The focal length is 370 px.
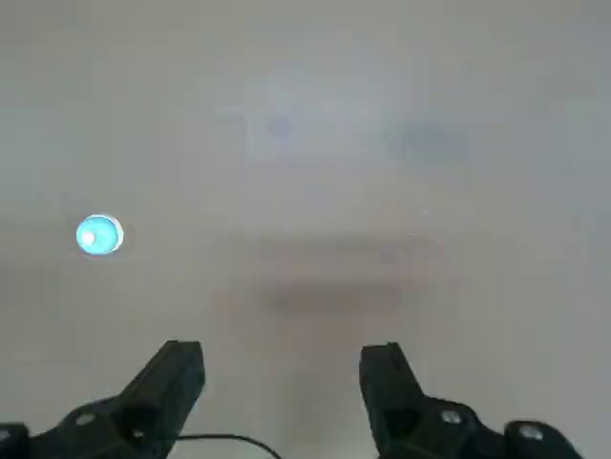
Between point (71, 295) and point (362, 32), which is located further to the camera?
point (71, 295)

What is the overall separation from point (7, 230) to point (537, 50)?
2.817 feet

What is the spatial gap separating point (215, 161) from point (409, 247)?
33.0 centimetres

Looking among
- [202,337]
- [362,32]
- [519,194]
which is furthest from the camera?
[202,337]

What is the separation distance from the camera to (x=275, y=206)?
1.886 feet

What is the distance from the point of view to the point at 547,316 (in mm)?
604

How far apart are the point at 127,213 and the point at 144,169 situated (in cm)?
7.6

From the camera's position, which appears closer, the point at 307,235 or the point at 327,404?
the point at 307,235

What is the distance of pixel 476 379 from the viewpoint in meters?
0.625

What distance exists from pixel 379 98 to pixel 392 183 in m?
0.128

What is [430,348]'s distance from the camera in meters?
0.615

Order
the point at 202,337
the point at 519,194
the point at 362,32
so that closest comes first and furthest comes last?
the point at 362,32, the point at 519,194, the point at 202,337

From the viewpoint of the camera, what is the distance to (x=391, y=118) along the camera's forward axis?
0.552m

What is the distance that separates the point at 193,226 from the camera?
0.582 metres

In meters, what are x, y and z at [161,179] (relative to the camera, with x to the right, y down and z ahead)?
(-0.227, -0.084, 0.570)

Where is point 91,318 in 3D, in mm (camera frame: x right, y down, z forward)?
(-362, 142, 611)

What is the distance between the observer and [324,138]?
0.557 meters

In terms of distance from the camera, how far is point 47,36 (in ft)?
1.761

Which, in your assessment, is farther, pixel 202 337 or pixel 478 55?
pixel 202 337

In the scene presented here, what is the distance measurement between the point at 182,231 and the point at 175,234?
0.013 m

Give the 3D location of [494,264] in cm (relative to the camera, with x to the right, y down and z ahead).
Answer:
(29.7, 4.9, 58.9)

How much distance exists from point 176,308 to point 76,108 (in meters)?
0.343

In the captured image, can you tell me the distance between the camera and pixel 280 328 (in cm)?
61.0
